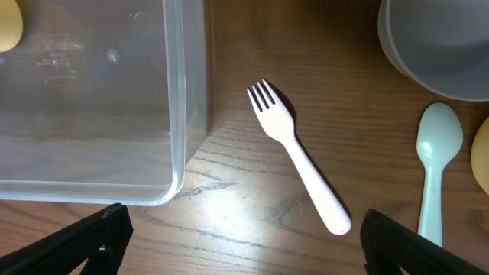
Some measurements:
Since the slim white plastic fork at 301,165 won't move, the pale mint spoon at 436,160 must go to the left in the image to meet it.
from the camera's view, the slim white plastic fork at 301,165 is, relative to the round white bowl at 435,46, on the left.
Along the image's vertical axis, the round white bowl at 435,46 is displaced from the pale mint spoon at 436,160 in this direction: up.
Vertical direction of the slim white plastic fork at 301,165 from the round white bowl at 435,46 in the frame: down
